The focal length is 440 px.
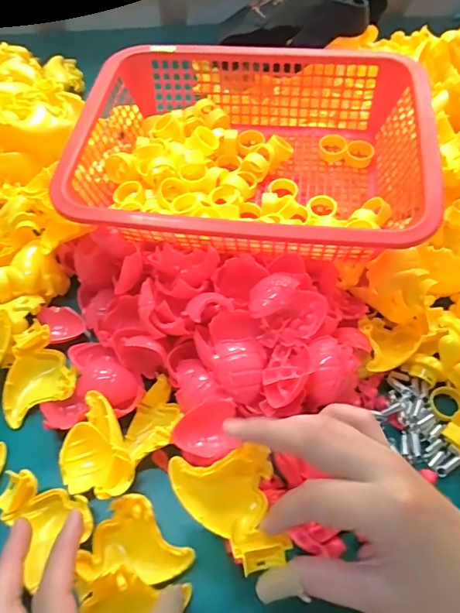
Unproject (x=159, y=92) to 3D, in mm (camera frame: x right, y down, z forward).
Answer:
(-69, -212, 440)

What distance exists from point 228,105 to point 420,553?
40.2 cm

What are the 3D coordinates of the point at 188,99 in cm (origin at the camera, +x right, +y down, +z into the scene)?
(-4.1, -20.7, 44.4)

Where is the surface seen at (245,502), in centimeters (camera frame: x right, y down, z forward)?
(0.9, 11.9, 26.8)

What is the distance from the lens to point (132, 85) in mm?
422

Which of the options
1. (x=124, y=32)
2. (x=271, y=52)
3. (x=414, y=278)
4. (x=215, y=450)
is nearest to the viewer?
(x=215, y=450)

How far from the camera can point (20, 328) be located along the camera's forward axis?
363mm

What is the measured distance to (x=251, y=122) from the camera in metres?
0.449

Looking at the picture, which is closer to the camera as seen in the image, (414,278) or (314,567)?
(314,567)

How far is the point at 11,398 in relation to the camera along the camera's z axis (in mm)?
347

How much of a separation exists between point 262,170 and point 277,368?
0.626 feet

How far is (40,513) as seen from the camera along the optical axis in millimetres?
298

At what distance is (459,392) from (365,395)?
0.074 m

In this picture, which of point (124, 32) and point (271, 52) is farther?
point (124, 32)

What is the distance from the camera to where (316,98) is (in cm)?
42.5

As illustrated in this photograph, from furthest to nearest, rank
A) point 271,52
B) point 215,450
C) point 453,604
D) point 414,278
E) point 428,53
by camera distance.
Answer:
point 428,53 > point 271,52 > point 414,278 > point 215,450 > point 453,604

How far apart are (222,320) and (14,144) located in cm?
28.1

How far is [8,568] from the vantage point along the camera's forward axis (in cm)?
24.2

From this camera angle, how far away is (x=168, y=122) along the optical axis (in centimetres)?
41.3

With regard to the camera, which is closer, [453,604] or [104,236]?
[453,604]

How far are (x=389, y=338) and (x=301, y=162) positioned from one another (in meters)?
0.186

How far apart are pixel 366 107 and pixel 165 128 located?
0.195 metres

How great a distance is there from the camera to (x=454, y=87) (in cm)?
45.5
